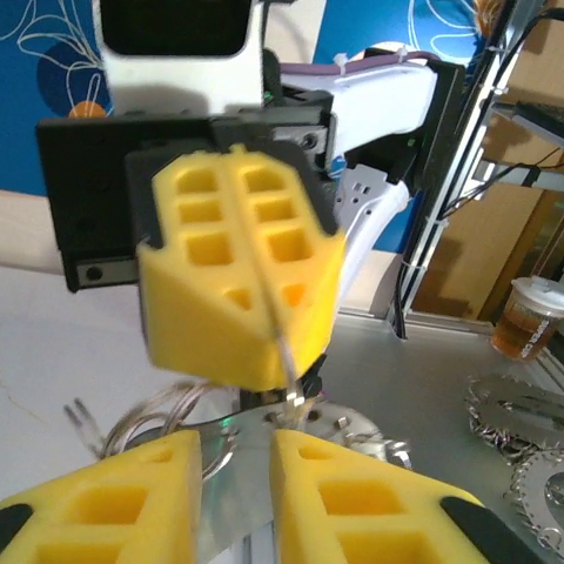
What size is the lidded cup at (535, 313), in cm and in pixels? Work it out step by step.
Actual span ≈ 14.1 cm
Edges: (519, 359), (548, 281)
Span in pixels = √((548 − 519)² + (359 − 281)²) = 83 px
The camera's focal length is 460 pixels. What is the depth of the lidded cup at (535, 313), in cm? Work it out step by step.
Depth = focal length × actual span ÷ span in pixels = 460 × 14.1 ÷ 83 = 78.1 cm
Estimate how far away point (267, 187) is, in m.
0.13
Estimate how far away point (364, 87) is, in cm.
33.4
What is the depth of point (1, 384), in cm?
56.1
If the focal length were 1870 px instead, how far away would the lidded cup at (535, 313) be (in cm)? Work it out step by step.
Depth = focal length × actual span ÷ span in pixels = 1870 × 14.1 ÷ 83 = 317.7 cm
